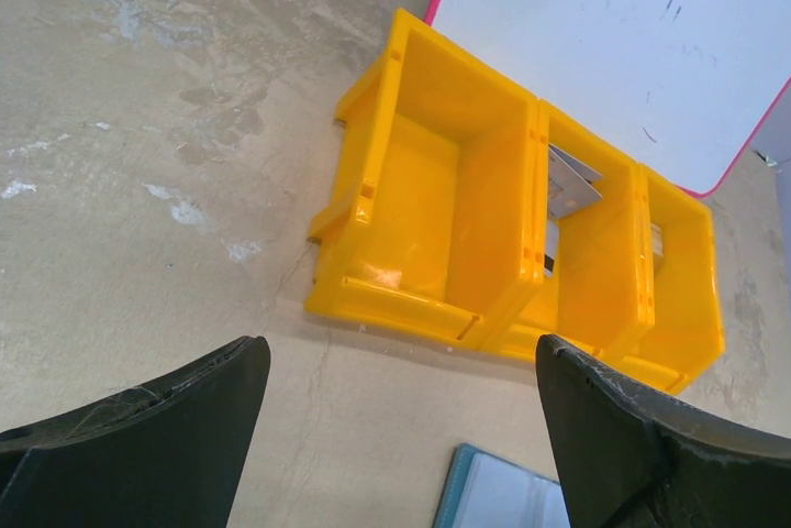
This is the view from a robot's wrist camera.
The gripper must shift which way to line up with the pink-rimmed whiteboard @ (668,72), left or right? Right
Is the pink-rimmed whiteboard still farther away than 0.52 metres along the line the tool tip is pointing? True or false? False
